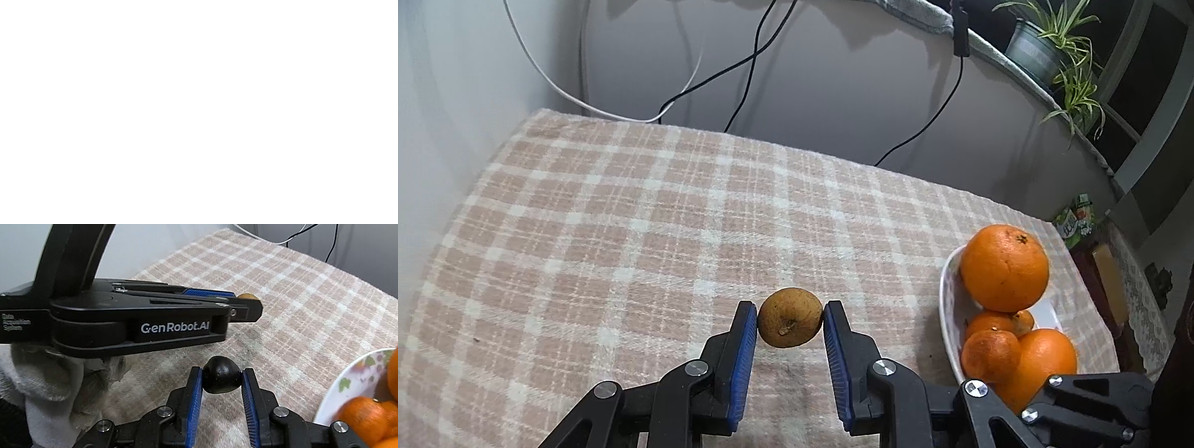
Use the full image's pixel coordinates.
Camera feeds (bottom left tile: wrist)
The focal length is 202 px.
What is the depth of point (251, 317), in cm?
16.0
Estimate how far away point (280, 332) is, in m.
0.209
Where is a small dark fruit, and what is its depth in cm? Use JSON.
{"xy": [221, 374], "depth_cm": 11.5}
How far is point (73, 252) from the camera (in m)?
0.061
